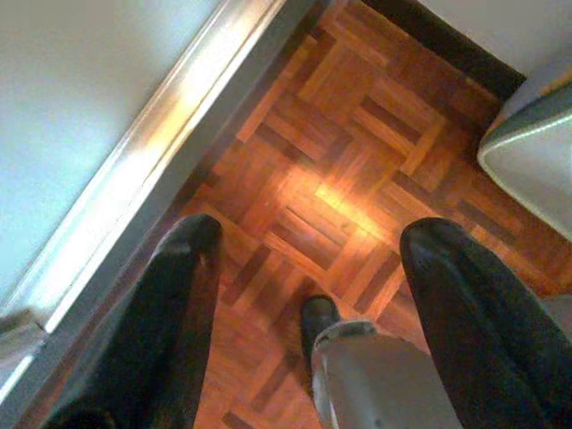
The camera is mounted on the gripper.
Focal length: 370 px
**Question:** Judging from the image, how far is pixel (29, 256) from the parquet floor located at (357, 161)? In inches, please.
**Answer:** 20.0 inches

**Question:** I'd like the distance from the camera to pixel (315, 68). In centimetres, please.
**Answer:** 65.4 centimetres

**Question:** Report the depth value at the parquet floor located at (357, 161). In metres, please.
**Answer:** 0.647 metres

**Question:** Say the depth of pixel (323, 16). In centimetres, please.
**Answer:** 63.1 centimetres

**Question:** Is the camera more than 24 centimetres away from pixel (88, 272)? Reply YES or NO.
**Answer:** YES

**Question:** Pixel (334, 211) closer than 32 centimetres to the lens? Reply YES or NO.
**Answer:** NO

